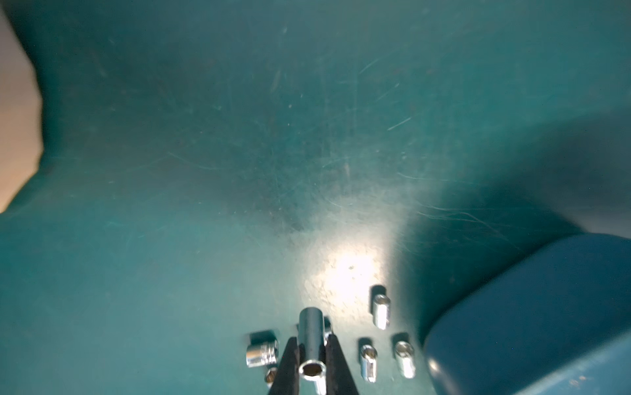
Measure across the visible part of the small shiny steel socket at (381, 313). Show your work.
Physical size ≈ 2.5 cm
Edges: (381, 294), (381, 329)
Apparent size = 329 − 294 = 35 px
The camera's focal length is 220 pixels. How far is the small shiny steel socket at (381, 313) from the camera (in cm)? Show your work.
Distance = focal length × physical size ÷ apparent size = 220 × 2.5 ÷ 35 = 15.7 cm
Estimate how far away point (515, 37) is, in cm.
10.9
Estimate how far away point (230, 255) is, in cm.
14.6
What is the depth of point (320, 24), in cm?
10.7
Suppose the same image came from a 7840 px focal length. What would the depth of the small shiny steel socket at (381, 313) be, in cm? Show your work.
Distance = focal length × physical size ÷ apparent size = 7840 × 2.5 ÷ 35 = 560.0 cm
